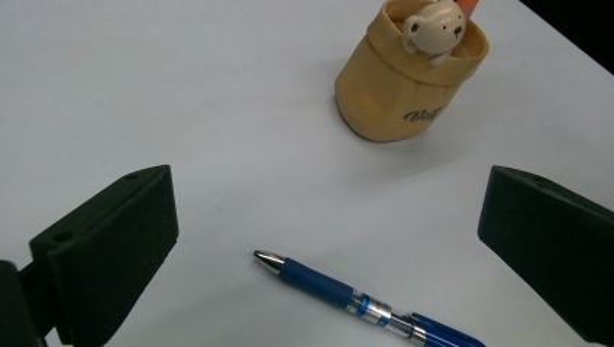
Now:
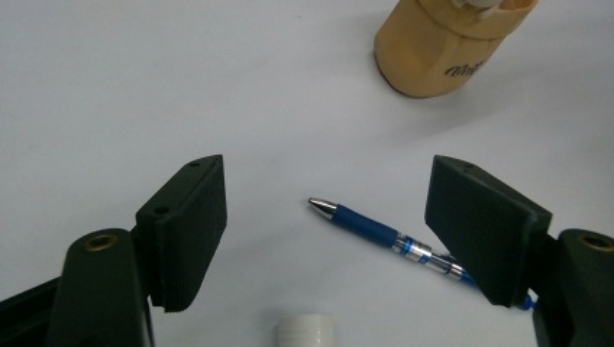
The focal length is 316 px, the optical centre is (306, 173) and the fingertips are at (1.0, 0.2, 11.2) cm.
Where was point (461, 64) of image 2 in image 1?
[419, 109]
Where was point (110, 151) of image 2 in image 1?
[25, 196]
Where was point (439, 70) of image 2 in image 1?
[398, 114]
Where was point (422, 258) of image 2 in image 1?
[380, 319]
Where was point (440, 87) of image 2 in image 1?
[401, 132]
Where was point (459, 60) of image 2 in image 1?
[417, 105]
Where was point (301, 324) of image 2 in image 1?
out of view
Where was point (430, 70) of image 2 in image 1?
[389, 114]
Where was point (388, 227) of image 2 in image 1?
[343, 284]
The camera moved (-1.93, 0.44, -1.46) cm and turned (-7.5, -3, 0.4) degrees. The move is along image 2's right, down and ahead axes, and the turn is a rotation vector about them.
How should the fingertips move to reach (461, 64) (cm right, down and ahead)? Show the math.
Match in image 1: (419, 109)
Lens distortion: small
Corrected for the turn = (419, 109) rotated by (7.5, 3, -0.4) degrees = (442, 62)
Disparity in x = 442 - 461 = -19 px
Pixels from centre = 442 - 306 = 136 px
Depth = (focal length * move right - pixels from centre * move ahead) / disparity = (316 * (-1.93) - 136 * (-1.46)) / (-19) = (-609.88 - (-198.56)) / (-19) = -411.32 / (-19) = 21.6 cm
Right of the camera ≈ 10.7 cm
Down from the camera ≈ -7.6 cm
From the fingertips = (right, down, depth) - fingertips = (10.7, -7.6, 21.6) - (1.0, 0.2, 11.2) = (9.7, -7.8, 10.4) cm
Between the fingers? no
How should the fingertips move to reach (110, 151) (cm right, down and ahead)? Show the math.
Match in image 1: (25, 196)
Lens distortion: small
Corrected for the turn = (25, 196) rotated by (7.5, 3, -0.4) degrees = (54, 156)
Disparity in x = 54 - 110 = -56 px
Pixels from centre = 54 - 306 = -252 px
Depth = (focal length * move right - pixels from centre * move ahead) / disparity = (316 * (-1.93) - (-252) * (-1.46)) / (-56) = (-609.88 - 367.92) / (-56) = -977.8 / (-56) = 17.5 cm
Right of the camera ≈ -11.0 cm
Down from the camera ≈ -1.3 cm
From the fingertips = (right, down, depth) - fingertips = (-11.0, -1.3, 17.5) - (1.0, 0.2, 11.2) = (-12.0, -1.5, 6.3) cm
Between the fingers? no
